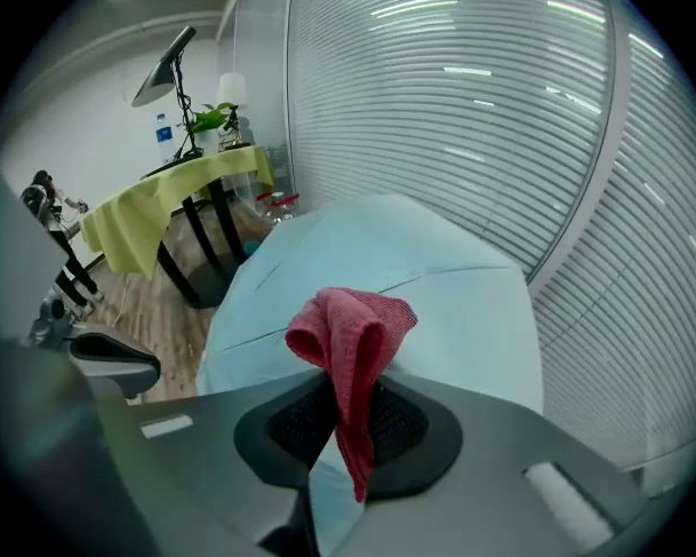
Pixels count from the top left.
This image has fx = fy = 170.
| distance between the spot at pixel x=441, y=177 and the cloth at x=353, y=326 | 48.3 cm |
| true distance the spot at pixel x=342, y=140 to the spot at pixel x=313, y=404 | 76.3 cm |
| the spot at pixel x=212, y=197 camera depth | 73.8 cm |
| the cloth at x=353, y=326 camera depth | 8.2 cm |
